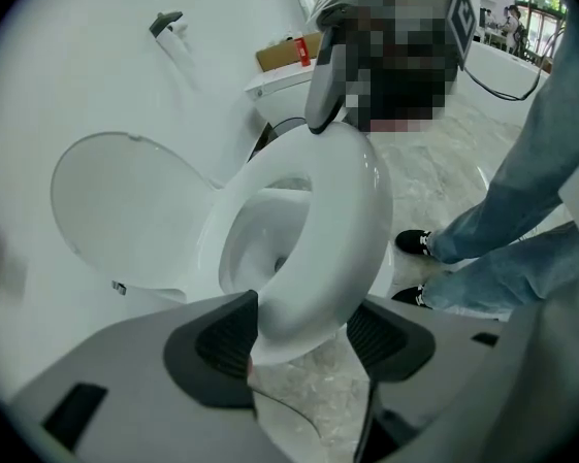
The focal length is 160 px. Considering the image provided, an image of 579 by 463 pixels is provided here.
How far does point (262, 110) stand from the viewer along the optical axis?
836 mm

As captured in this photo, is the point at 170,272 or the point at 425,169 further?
the point at 425,169

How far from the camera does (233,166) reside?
3.092 ft

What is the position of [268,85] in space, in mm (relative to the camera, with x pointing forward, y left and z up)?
(660, 131, 817)

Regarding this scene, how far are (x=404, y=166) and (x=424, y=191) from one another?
185 mm

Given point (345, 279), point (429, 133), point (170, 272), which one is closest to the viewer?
point (345, 279)

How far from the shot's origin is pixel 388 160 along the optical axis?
722 millimetres

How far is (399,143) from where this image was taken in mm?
732

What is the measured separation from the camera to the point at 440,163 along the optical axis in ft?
1.96

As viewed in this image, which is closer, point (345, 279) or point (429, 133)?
point (345, 279)

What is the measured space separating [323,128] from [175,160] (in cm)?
42.6

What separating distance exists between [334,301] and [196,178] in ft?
1.58

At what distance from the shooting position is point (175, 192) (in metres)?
0.36

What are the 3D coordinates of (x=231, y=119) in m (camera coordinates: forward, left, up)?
(0.853, 0.394, 0.734)

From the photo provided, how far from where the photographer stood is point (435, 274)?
47.0 cm

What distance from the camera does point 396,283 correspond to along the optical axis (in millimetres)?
526

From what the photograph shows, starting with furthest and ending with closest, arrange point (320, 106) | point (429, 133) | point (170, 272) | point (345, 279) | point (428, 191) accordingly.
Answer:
point (429, 133) > point (428, 191) > point (170, 272) > point (320, 106) > point (345, 279)

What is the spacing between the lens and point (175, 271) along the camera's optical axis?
36.2 cm

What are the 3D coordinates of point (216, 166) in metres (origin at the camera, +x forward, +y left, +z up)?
(0.819, 0.431, 0.372)

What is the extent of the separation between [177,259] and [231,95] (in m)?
1.08

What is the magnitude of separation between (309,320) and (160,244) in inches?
16.89

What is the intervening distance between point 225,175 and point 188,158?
26.0 cm
